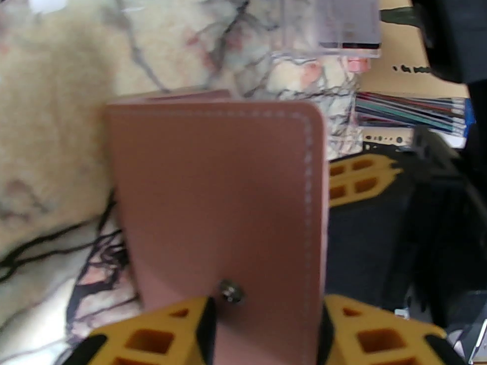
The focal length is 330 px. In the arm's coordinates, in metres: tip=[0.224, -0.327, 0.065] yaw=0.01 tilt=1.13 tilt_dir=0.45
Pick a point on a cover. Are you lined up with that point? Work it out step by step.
Cover: at (216, 209)
Spot straight below the gripper: (164, 273)
Error right in the image ≈ -0.010 m (as if seen from straight overhead; perspective puts the point's pixel right of the landing spot)
Error up in the image ≈ 0.031 m
Image right, in the arm's axes = (cos(yaw), sin(yaw)) = (cos(0.01), sin(0.01)) = (1.000, 0.010)
Image up, in the arm's axes = (-sin(yaw), cos(yaw)) = (-0.010, 1.000)
Move = error right * image right + error up * image up = -0.010 * (1.000, 0.010) + 0.031 * (-0.010, 1.000) = (-0.010, 0.031) m
New position = tip + move = (0.224, -0.327) + (-0.010, 0.031) = (0.214, -0.296) m
Length of the move = sqrt((-0.010)^2 + 0.031^2) = 0.033 m
Lined up (within 0.02 m)? 0.033 >= 0.02, so no
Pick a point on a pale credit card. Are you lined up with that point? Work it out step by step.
Pale credit card: at (348, 1)
Spot straight below the gripper: (164, 273)
Error right in the image ≈ 0.181 m
Error up in the image ≈ 0.152 m
Image right, in the arm's axes = (cos(yaw), sin(yaw)) = (cos(0.01), sin(0.01)) = (1.000, 0.010)
Image up, in the arm's axes = (-sin(yaw), cos(yaw)) = (-0.010, 1.000)
Move = error right * image right + error up * image up = 0.181 * (1.000, 0.010) + 0.152 * (-0.010, 1.000) = (0.179, 0.154) m
New position = tip + move = (0.224, -0.327) + (0.179, 0.154) = (0.403, -0.173) m
Length of the move = sqrt(0.179^2 + 0.154^2) = 0.236 m
Lined up (within 0.02 m)? 0.236 >= 0.02, so no
